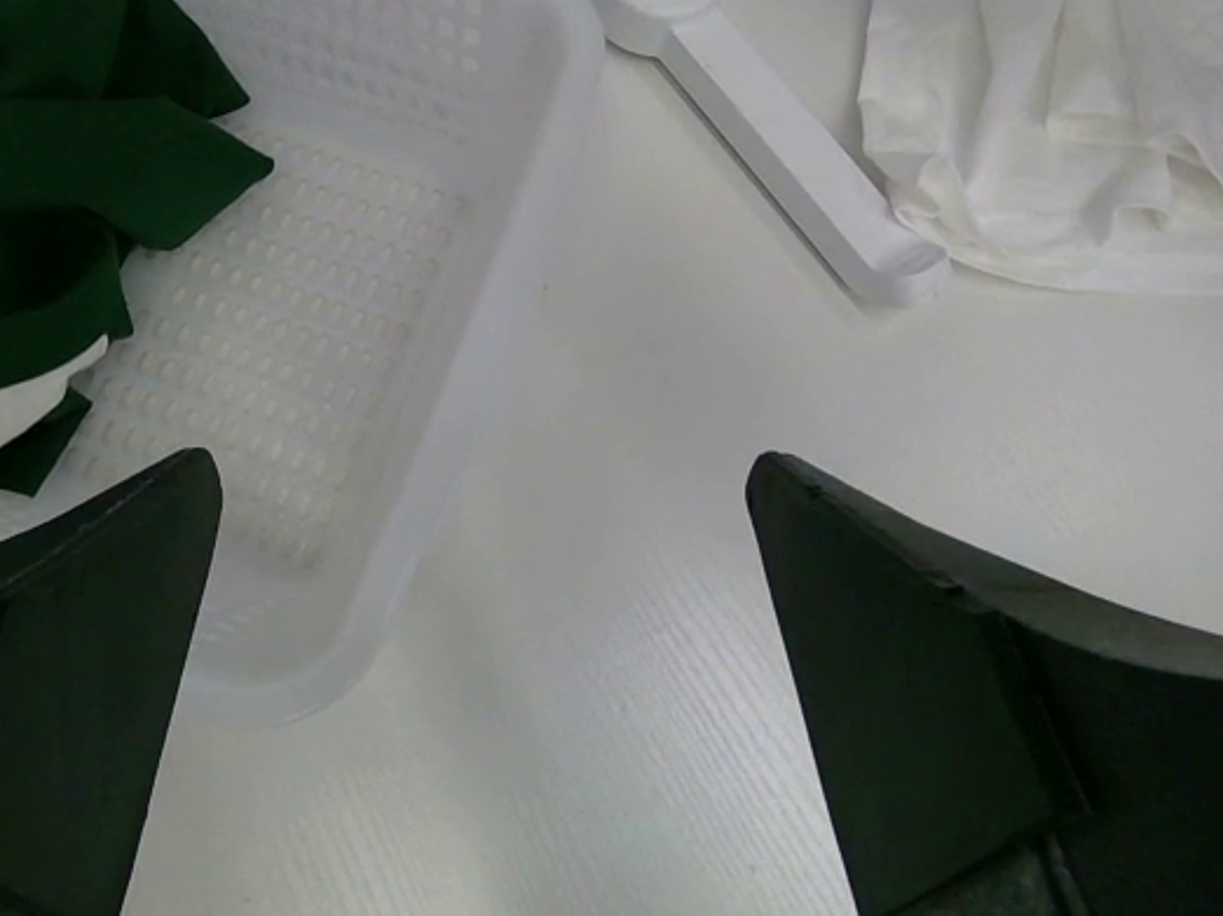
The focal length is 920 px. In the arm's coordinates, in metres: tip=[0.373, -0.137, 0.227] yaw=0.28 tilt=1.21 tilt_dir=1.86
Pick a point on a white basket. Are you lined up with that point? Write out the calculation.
White basket: at (319, 343)
Going straight down, the gripper lands at: (497, 602)
Error right in the picture ≈ -0.075 m
Error up in the picture ≈ 0.103 m
Picture right, in the arm's axes = (cos(yaw), sin(yaw)) = (cos(0.28), sin(0.28)) = (0.961, 0.276)
Picture up, in the arm's axes = (-sin(yaw), cos(yaw)) = (-0.276, 0.961)
Move = error right × picture right + error up × picture up = -0.075 × (0.961, 0.276) + 0.103 × (-0.276, 0.961) = (-0.101, 0.078) m
Goal = tip + move = (0.373, -0.137) + (-0.101, 0.078) = (0.272, -0.059) m
Distance to move = √((-0.101)² + 0.078²) = 0.128 m
Lined up (within 0.02 m)? 0.128 ≥ 0.02, so no
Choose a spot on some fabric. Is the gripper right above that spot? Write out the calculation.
Fabric: at (1053, 90)
Going straight down, the gripper lands at: (497, 602)
Error right in the picture ≈ 0.254 m
Error up in the picture ≈ 0.231 m
Picture right, in the arm's axes = (cos(yaw), sin(yaw)) = (cos(0.28), sin(0.28)) = (0.961, 0.276)
Picture up, in the arm's axes = (-sin(yaw), cos(yaw)) = (-0.276, 0.961)
Move = error right × picture right + error up × picture up = 0.254 × (0.961, 0.276) + 0.231 × (-0.276, 0.961) = (0.180, 0.292) m
Goal = tip + move = (0.373, -0.137) + (0.180, 0.292) = (0.553, 0.155) m
Distance to move = √(0.180² + 0.292²) = 0.343 m
Lined up (within 0.02 m)? 0.343 ≥ 0.02, so no
